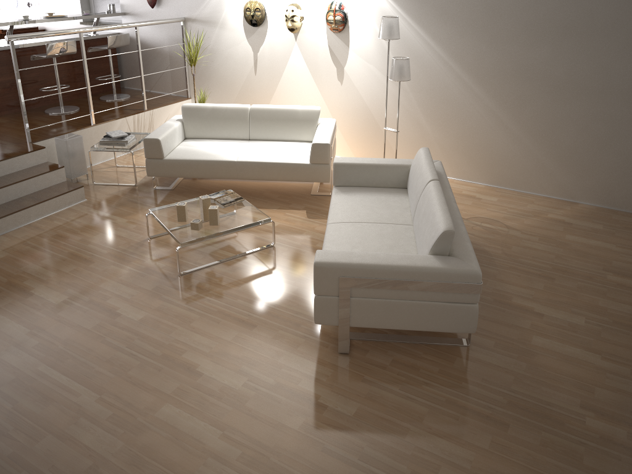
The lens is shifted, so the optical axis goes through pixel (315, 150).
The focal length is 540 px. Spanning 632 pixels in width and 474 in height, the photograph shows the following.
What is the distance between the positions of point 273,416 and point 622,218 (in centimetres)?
363

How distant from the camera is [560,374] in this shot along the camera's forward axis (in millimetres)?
2915

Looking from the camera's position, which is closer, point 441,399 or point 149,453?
point 149,453

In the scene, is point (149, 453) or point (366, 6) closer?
point (149, 453)

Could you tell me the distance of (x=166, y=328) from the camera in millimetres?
3304

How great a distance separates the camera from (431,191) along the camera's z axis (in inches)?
136

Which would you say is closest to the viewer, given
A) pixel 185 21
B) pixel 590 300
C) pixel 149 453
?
pixel 149 453

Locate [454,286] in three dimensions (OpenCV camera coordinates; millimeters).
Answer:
(734, 718, 2862)

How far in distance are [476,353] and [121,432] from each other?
1916mm

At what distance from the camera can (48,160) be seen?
5.57 meters

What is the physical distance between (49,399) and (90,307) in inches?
31.5

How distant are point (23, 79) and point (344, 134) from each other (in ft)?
12.9

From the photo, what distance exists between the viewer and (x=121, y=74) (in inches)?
307

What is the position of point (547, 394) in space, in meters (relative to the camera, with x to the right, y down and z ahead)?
(1.19, 1.25, 2.78)

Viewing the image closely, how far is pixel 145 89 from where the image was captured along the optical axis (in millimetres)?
7631

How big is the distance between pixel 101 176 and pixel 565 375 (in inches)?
185

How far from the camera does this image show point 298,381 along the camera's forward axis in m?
2.87

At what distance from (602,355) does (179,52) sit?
5.85m

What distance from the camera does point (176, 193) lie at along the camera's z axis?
208 inches

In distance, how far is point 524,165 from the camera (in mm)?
5226

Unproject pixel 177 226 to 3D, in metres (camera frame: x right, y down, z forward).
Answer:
(-1.04, 0.57, 4.05)

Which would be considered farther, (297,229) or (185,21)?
(185,21)

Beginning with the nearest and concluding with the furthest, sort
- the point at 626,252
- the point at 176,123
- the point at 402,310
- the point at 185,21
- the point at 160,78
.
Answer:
the point at 402,310
the point at 626,252
the point at 176,123
the point at 185,21
the point at 160,78
